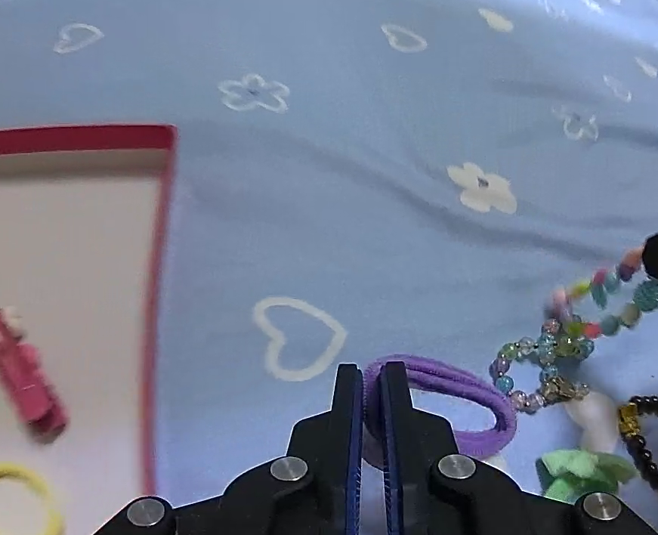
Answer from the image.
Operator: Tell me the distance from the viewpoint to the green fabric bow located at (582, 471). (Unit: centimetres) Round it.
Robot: The depth is 16 cm.
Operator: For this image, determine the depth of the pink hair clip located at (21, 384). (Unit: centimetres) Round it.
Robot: Roughly 14 cm.
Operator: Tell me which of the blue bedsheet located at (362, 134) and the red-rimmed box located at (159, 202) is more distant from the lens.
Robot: Probably the blue bedsheet.
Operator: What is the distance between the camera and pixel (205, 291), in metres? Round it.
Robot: About 0.18 m from the camera.
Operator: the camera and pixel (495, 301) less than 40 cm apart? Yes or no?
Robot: Yes
